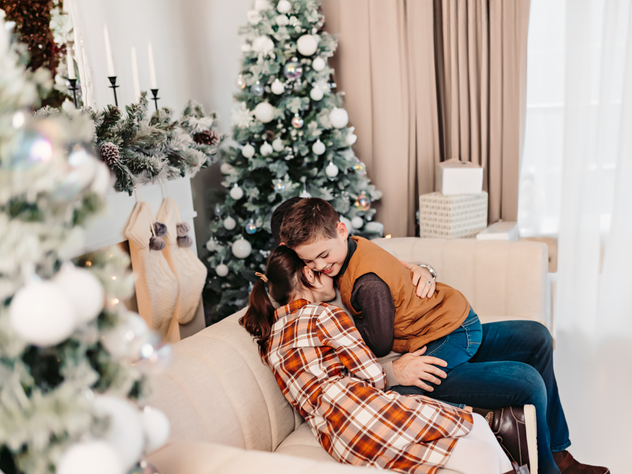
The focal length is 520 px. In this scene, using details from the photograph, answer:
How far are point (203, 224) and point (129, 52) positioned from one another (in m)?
1.12

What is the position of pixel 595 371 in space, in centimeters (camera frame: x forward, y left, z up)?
(240, -131, -63)

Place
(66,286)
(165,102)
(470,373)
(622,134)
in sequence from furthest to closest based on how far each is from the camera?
(165,102) → (622,134) → (470,373) → (66,286)

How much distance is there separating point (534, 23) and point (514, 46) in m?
0.15

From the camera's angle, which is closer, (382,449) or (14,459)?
(14,459)

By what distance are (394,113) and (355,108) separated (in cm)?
25

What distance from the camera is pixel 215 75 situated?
3.36 metres

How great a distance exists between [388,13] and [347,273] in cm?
199

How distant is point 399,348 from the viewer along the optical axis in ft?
5.28

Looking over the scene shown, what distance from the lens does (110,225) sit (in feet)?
5.76

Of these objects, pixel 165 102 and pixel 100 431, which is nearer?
pixel 100 431

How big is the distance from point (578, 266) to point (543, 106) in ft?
2.95

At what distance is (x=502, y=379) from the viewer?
1394 mm

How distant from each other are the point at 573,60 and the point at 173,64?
85.8 inches

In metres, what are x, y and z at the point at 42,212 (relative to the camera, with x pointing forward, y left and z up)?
(0.53, 0.28, 0.02)

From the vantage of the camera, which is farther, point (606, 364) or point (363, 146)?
point (363, 146)

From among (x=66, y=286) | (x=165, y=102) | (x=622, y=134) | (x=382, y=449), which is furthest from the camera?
(x=165, y=102)

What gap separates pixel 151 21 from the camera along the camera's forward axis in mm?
2901

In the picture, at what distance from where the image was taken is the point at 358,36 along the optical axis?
10.0ft

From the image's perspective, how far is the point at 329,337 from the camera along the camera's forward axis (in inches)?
52.2

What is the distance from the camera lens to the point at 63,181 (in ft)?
1.73

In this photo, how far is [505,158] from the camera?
9.61 feet

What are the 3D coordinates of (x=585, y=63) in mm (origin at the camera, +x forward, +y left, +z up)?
(2465, -1293, 835)
